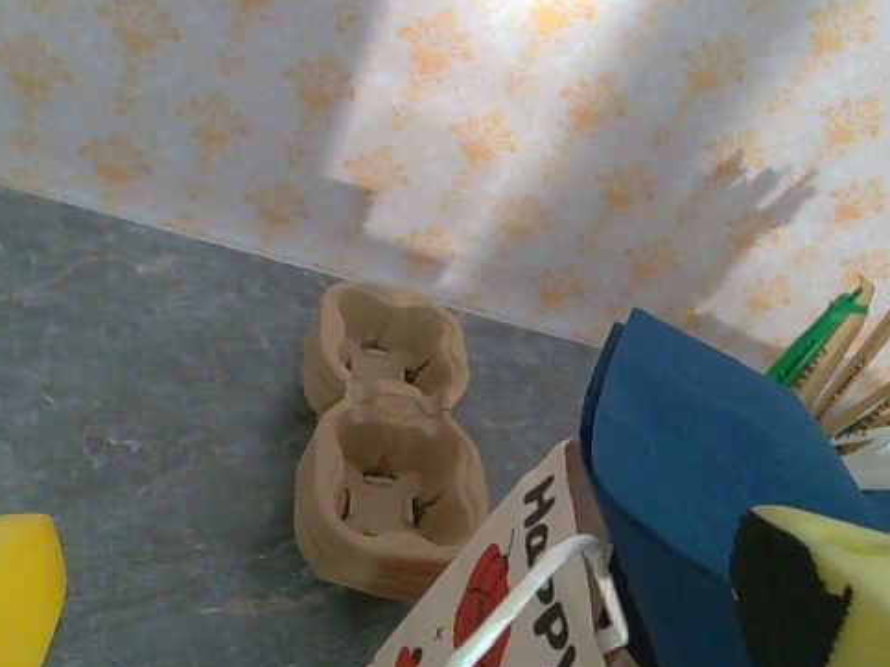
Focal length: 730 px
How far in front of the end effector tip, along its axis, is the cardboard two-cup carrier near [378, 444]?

Approximately 29.9 centimetres

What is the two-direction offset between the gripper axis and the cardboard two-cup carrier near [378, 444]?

Left: 0.9 centimetres, down: 22.2 centimetres

